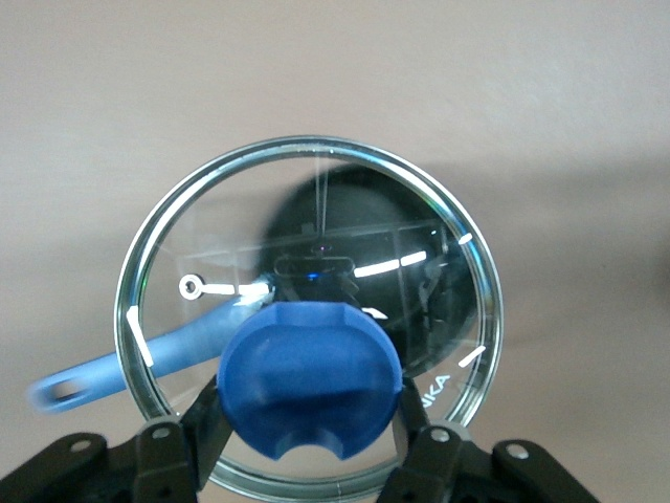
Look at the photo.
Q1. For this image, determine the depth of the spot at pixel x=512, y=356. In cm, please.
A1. Its depth is about 40.1 cm.

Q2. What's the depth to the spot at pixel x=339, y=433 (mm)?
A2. The camera is 138 mm from the spot at pixel x=339, y=433.

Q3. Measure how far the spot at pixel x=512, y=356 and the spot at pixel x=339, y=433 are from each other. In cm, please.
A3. I'd say 31.7 cm.

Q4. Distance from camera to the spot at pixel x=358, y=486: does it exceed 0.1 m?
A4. yes

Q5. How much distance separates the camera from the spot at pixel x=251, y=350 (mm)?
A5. Somewhere near 132 mm.

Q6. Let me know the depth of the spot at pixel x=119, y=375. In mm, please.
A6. The spot at pixel x=119, y=375 sits about 294 mm away.

